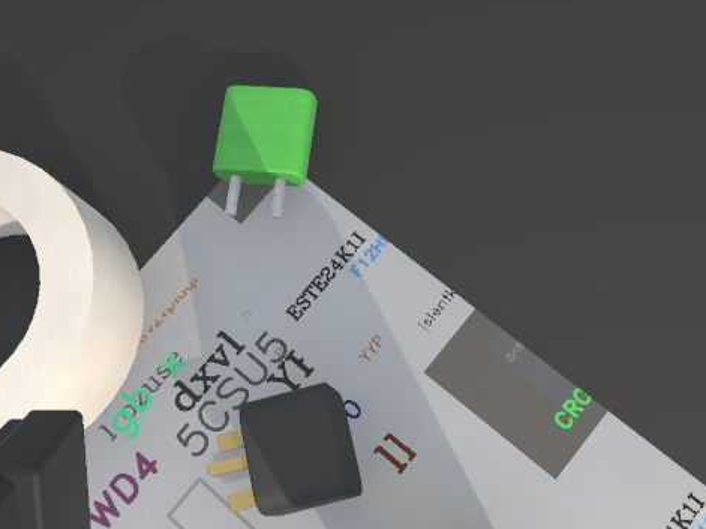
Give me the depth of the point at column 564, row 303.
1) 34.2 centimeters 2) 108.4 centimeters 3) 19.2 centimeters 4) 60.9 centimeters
1

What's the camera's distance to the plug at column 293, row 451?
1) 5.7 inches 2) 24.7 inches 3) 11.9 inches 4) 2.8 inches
3

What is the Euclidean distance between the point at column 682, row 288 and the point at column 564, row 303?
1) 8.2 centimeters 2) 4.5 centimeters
2

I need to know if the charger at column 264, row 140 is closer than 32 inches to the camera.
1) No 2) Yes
2

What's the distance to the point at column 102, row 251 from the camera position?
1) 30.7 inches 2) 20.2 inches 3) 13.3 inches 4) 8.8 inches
3

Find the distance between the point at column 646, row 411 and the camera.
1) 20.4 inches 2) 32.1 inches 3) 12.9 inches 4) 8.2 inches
3

